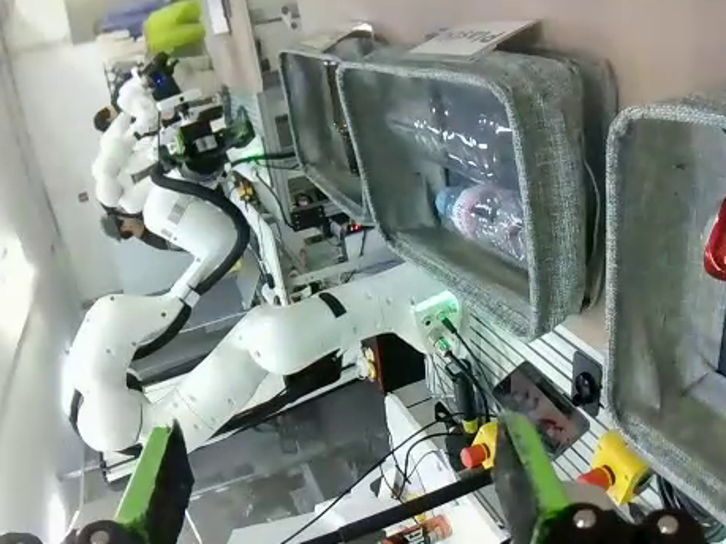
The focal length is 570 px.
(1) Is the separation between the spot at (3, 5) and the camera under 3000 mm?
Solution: No.
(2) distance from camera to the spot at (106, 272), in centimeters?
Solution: Approx. 575.3 cm.
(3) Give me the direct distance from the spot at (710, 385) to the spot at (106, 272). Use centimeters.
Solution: Approx. 618.0 cm.
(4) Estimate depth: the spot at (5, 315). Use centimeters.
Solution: Approx. 337.2 cm.
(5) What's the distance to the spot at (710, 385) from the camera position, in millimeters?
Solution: Approx. 351 mm.
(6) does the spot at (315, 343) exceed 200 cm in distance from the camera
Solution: No.
